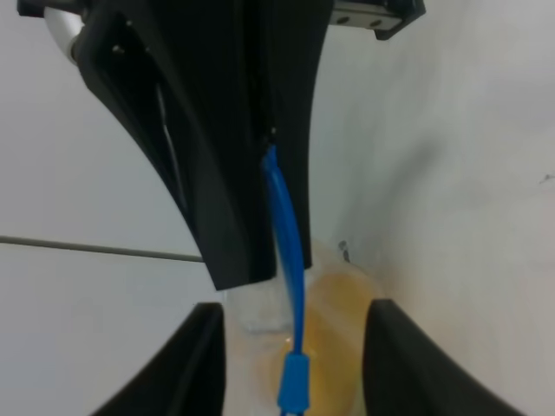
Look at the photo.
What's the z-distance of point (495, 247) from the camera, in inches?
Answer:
Approx. 10.0 inches
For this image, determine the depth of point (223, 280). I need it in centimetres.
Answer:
Approx. 13.8 centimetres
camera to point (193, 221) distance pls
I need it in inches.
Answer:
Approx. 5.5 inches
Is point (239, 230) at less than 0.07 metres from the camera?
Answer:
No
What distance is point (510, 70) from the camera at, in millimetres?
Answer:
Approx. 269 millimetres
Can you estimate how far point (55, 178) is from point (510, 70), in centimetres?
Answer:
Approx. 40.9 centimetres
